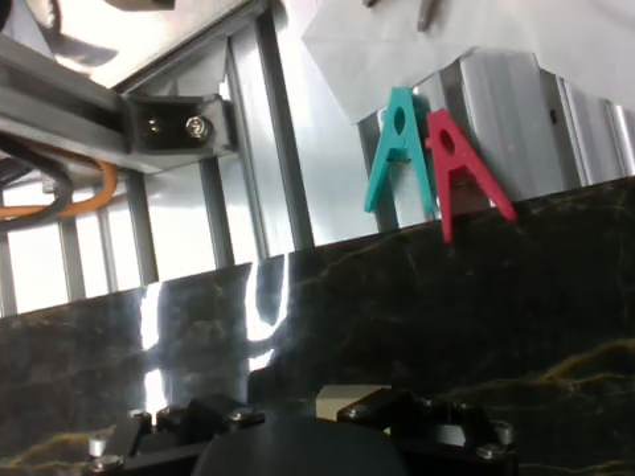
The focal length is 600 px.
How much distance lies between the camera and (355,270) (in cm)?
27.1

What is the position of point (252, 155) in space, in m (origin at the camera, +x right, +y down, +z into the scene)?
(-0.032, -0.040, 0.287)

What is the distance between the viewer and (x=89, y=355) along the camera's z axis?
29.7 centimetres

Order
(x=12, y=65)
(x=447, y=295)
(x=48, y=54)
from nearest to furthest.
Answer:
(x=12, y=65), (x=447, y=295), (x=48, y=54)

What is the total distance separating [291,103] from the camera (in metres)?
0.28

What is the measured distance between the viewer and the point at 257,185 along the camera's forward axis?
0.936 feet

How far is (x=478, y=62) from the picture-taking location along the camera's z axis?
26.6cm

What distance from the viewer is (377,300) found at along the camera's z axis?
0.27 m

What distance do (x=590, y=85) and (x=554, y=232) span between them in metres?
0.06

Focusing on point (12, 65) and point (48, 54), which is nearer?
point (12, 65)

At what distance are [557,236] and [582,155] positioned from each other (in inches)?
1.41

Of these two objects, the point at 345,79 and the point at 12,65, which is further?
the point at 345,79

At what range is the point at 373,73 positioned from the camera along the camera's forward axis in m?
0.27

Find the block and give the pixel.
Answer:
[349,396]

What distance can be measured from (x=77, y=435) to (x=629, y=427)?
0.25m

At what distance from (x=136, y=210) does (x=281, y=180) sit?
76 millimetres

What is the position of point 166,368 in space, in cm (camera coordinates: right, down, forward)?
(-7.3, 6.3, 28.8)

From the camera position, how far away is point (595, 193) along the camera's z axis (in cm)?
25.2
